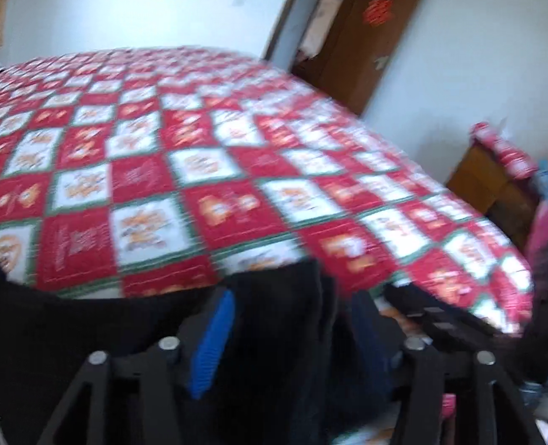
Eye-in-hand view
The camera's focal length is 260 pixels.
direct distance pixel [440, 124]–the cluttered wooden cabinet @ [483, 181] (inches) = 35.6
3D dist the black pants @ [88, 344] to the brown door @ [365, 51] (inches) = 114.9
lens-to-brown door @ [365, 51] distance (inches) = 83.0
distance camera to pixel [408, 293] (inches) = 6.7
